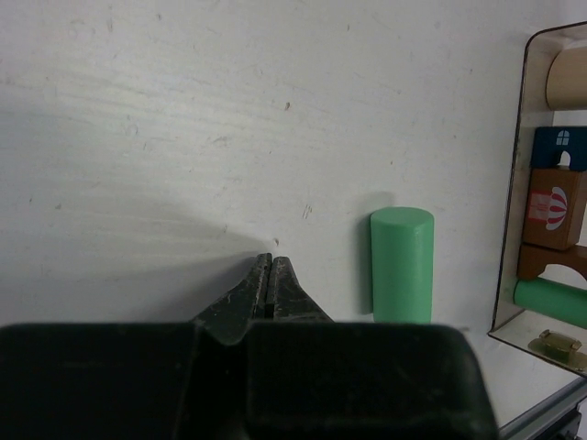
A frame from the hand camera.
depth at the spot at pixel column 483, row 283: 27 centimeters
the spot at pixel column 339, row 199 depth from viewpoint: 17 centimeters
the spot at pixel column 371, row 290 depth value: 20 centimeters
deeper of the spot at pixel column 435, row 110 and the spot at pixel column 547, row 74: the spot at pixel column 547, row 74
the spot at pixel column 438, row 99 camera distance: 20 centimeters
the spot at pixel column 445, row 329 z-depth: 3 centimeters
